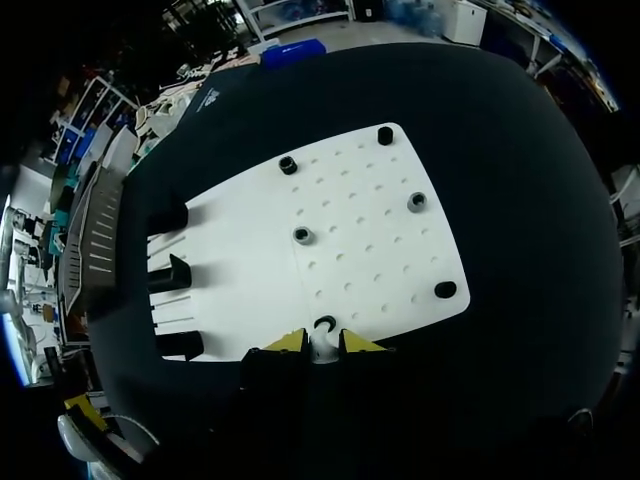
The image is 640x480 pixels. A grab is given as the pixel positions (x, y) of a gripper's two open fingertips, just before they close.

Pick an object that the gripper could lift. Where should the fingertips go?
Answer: [[161, 259], [167, 310]]

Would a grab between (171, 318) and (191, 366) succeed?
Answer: Yes

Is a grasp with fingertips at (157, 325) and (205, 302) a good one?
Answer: No

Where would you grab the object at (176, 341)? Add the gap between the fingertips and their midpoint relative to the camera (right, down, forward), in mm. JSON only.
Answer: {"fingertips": [[180, 319], [191, 364]], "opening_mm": 44, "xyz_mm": [-128, 84, 151]}

